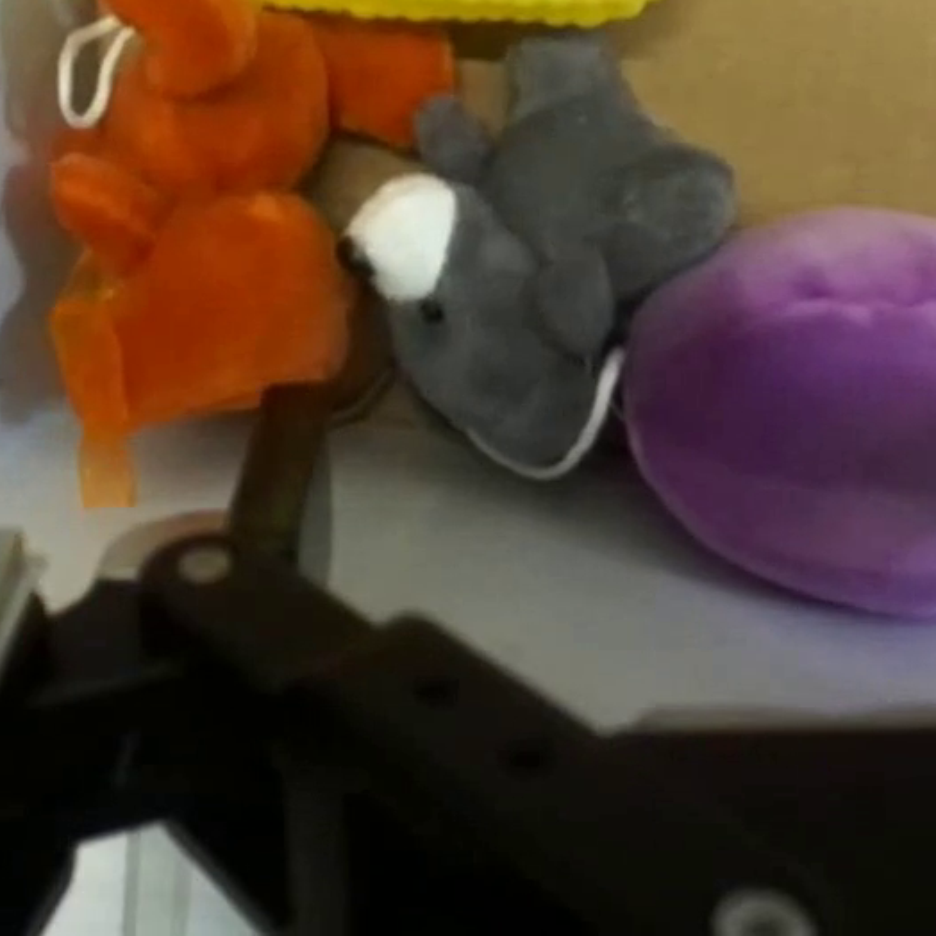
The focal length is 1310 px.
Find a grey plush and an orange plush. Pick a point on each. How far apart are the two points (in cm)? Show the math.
Grey plush: at (501, 277), depth: about 20.6 cm
Orange plush: at (218, 258), depth: about 20.2 cm
Difference across the image: about 4.4 cm
Depth difference = 20.6 - 20.2 = 0.4 cm
Total distance = sqrt(difference across the image^2 + depth difference^2) = sqrt(4.4^2 + 0.4^2) = 4.4 cm
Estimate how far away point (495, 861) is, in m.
0.076
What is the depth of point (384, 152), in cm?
23.2
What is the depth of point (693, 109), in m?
0.229
